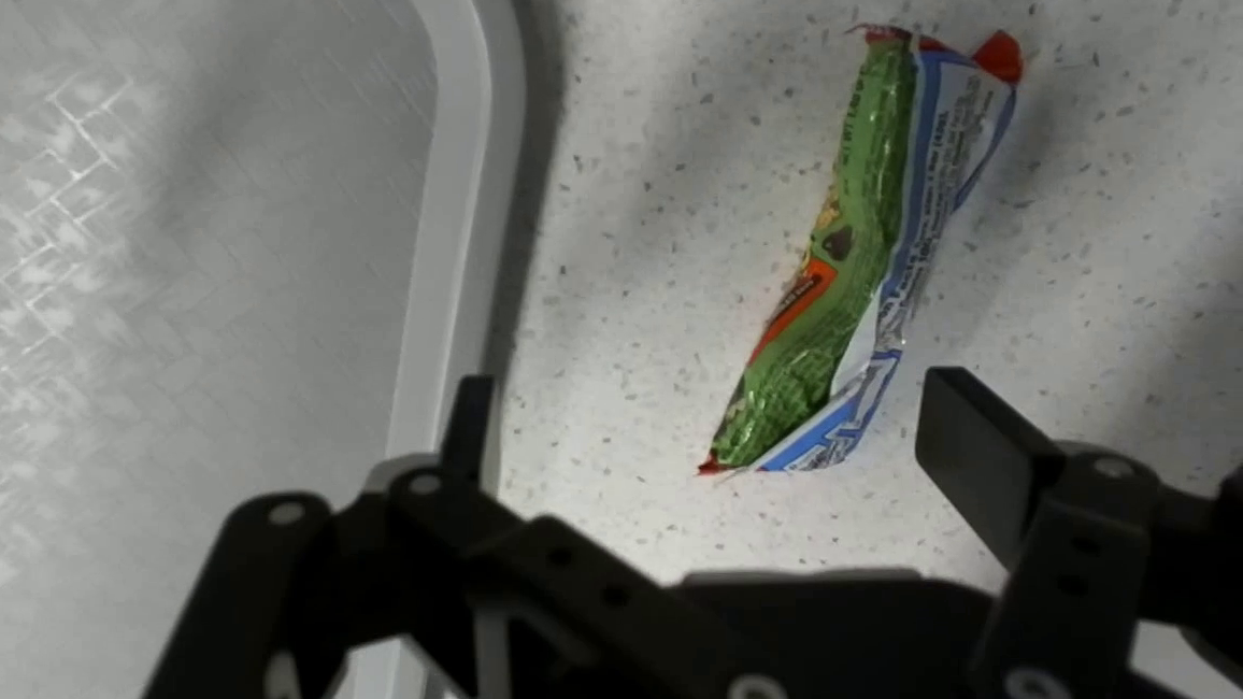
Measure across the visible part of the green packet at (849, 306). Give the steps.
Real size ≈ 10.8 cm
Edges: (790, 467), (946, 48)
Size in the image = √((946 − 790)² + (467 − 48)²) = 447 px
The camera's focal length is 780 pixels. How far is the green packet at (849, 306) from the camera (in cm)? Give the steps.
Distance = focal length × real size / size in the image = 780 × 10.8 / 447 = 18.8 cm
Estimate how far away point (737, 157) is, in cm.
20.5
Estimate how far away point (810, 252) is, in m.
0.21
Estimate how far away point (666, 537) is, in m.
0.24
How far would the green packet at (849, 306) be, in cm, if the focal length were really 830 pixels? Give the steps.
Distance = focal length × real size / size in the image = 830 × 10.8 / 447 = 20.1 cm
